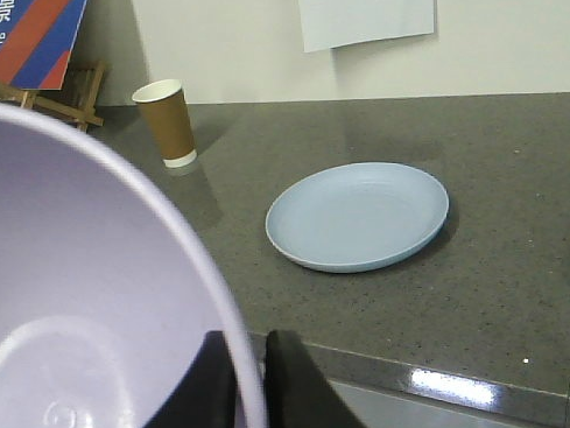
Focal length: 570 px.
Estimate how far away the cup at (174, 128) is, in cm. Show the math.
Physical size ≈ 15.1 cm
Edges: (152, 83), (191, 161)
Size in the image = √((191 - 152)² + (161 - 83)²) = 87 px
Distance from the camera = focal length · physical size / size in the image = 570 · 15.1 / 87 = 98.9 cm
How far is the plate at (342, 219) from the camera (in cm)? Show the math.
Physical size ≈ 22.1 cm
Edges: (267, 232), (448, 202)
Size in the image = √((448 - 267)² + (232 - 202)²) = 183 px
Distance from the camera = focal length · physical size / size in the image = 570 · 22.1 / 183 = 68.8 cm
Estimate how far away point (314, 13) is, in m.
0.954
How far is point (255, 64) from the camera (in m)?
1.139
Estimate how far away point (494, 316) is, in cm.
56.0
